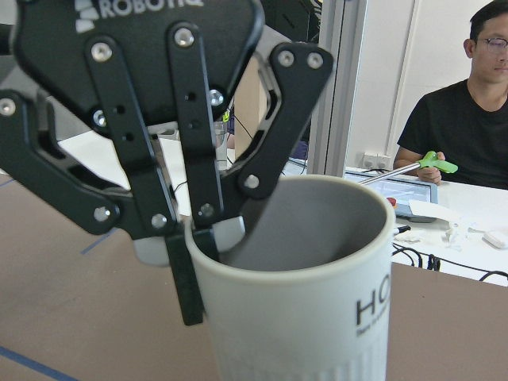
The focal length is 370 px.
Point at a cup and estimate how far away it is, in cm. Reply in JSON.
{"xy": [302, 310], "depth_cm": 12.1}
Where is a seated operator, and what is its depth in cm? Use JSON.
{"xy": [469, 120], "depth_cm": 131.8}
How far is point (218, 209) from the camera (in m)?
0.148
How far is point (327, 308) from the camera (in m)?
0.122
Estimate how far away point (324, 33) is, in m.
0.523
